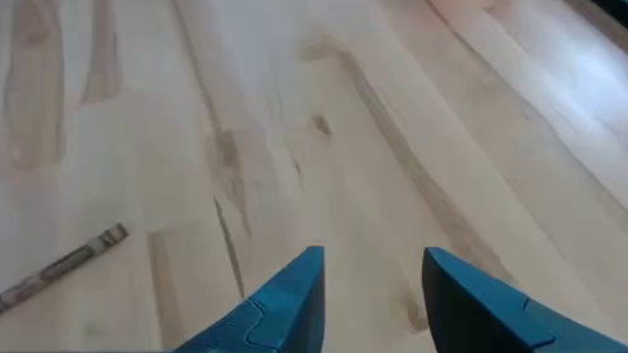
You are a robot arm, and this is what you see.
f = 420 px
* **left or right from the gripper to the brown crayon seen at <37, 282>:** left
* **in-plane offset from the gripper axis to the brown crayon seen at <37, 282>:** 18 centimeters to the left; 7 centimeters down
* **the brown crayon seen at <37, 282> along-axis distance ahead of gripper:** 10 centimeters
